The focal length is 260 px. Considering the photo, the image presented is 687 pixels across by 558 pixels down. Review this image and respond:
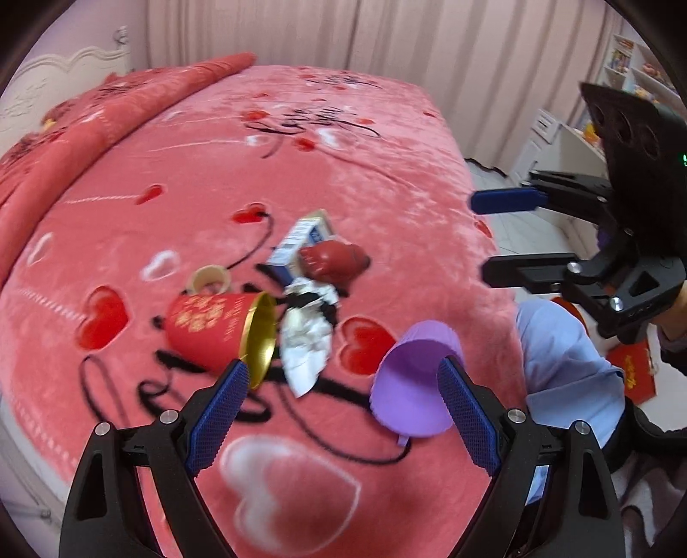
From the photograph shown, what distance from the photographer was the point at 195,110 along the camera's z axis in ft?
1.881

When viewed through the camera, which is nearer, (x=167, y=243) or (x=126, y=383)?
(x=126, y=383)

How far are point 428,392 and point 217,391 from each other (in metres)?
0.165

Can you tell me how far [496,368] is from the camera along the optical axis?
23.5 centimetres

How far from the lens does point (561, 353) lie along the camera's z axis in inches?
9.70

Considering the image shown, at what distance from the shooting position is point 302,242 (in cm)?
24.1

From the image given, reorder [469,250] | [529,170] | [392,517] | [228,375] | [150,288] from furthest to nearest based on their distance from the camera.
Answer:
[529,170] > [469,250] > [150,288] > [392,517] > [228,375]

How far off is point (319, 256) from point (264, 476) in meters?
0.187

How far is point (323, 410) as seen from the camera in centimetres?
19.7

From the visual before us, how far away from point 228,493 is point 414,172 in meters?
0.506

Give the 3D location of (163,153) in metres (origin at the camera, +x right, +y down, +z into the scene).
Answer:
(-0.377, -0.301, 0.407)

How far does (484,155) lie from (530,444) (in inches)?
84.04

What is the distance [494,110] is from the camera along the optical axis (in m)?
1.248

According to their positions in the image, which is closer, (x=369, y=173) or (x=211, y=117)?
(x=369, y=173)

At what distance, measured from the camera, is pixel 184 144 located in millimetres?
429

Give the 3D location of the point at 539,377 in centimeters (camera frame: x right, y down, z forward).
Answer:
(24.8, 10.2, 25.1)

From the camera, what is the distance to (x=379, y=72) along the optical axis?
3.921 feet
